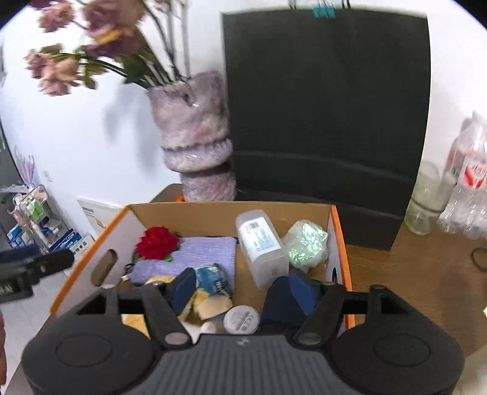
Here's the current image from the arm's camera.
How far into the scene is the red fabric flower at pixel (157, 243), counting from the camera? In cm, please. 29.3
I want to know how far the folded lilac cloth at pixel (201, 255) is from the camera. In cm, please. 31.3
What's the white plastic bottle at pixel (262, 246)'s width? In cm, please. 4.3
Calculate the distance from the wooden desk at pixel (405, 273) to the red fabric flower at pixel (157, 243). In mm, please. 352
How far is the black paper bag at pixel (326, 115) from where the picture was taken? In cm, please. 23.5
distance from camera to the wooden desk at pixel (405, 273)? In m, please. 0.254
